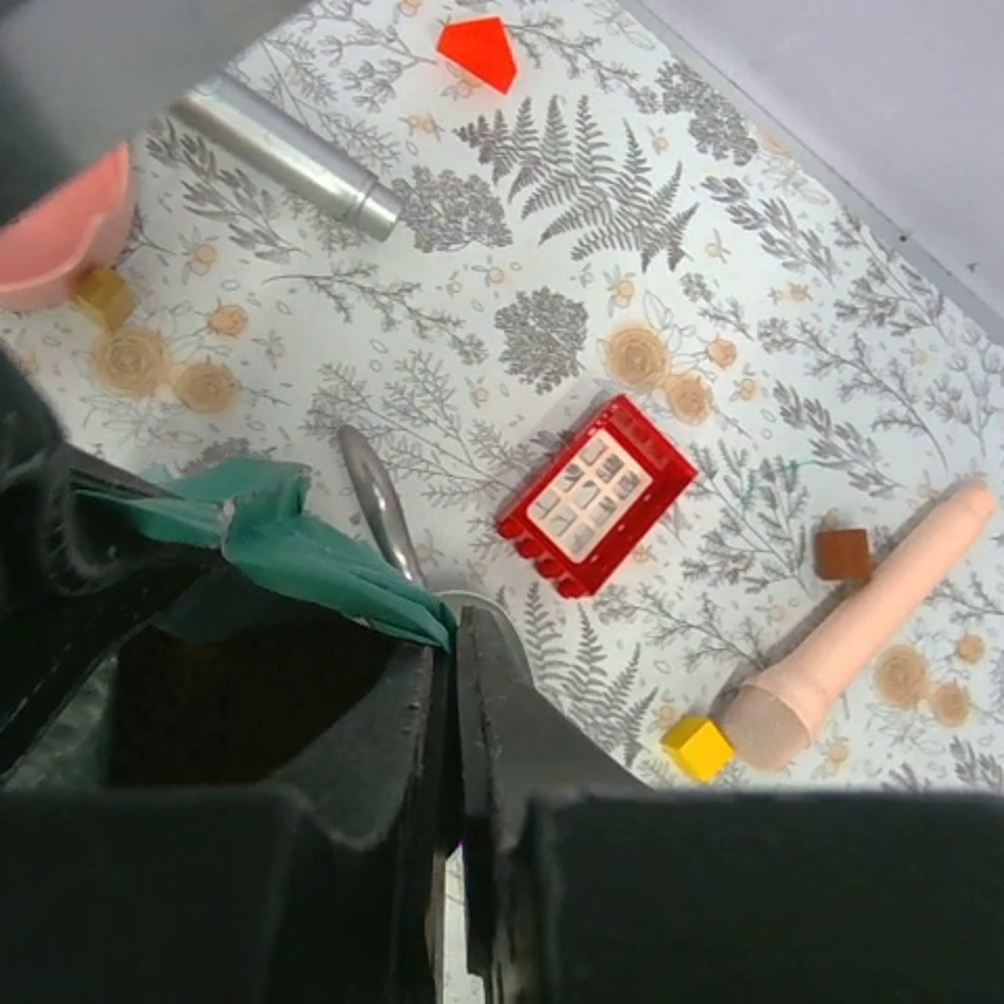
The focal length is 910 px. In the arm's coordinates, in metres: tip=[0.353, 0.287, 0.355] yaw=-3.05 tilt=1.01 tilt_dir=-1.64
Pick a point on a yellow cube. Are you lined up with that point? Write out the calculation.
Yellow cube: at (697, 743)
Where the gripper would land, going straight down: (308, 623)
Offset right in the picture ≈ 0.214 m
Offset up in the picture ≈ -0.068 m
Picture right, in the arm's axes = (cos(yaw), sin(yaw)) = (cos(-3.05), sin(-3.05)) = (-0.996, -0.091)
Picture up, in the arm's axes = (-sin(yaw), cos(yaw)) = (0.091, -0.996)
Move = offset right · picture right + offset up · picture up = 0.214 · (-0.996, -0.091) + (-0.068) · (0.091, -0.996) = (-0.219, 0.048) m
Target = tip + move = (0.353, 0.287) + (-0.219, 0.048) = (0.134, 0.335) m
Length of the move = √((-0.219)² + 0.048²) = 0.224 m
Lined up (within 0.02 m)? 0.224 ≥ 0.02, so no
